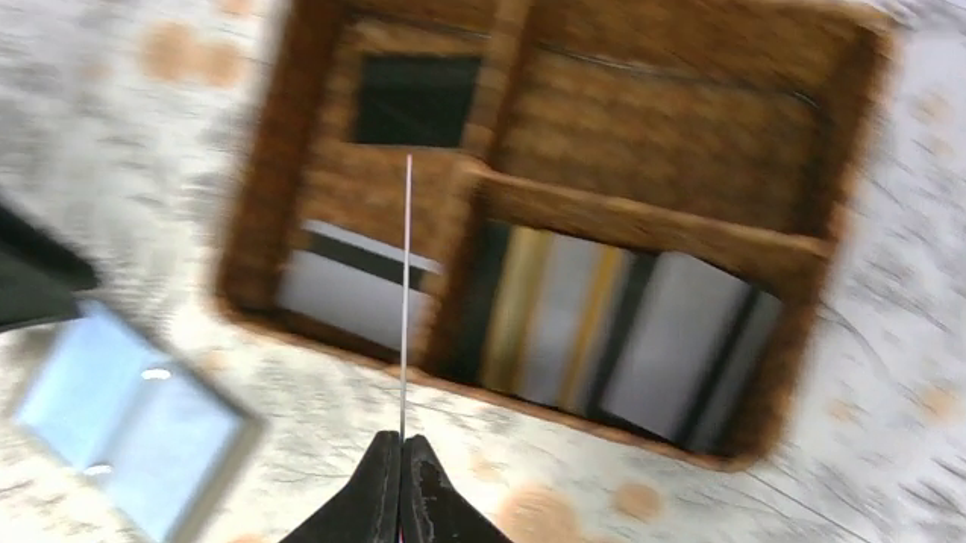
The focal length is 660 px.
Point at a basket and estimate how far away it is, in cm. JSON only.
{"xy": [671, 114], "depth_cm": 33.5}
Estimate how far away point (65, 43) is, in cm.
42.6
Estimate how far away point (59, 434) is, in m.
0.42
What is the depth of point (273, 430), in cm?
38.9
